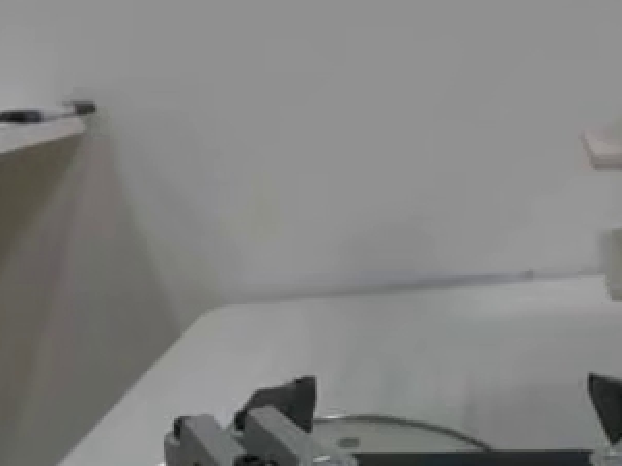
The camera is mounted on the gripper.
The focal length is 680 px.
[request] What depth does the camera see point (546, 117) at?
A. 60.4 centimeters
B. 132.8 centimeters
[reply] A
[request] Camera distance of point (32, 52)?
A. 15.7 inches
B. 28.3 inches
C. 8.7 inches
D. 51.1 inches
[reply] B
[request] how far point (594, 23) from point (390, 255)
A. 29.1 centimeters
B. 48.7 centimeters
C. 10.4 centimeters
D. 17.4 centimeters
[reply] A
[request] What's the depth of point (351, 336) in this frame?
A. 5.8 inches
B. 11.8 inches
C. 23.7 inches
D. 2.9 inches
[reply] C
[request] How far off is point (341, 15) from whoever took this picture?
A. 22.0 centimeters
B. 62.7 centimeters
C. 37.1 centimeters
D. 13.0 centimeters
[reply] B
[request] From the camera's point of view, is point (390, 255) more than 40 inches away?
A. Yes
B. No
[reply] B
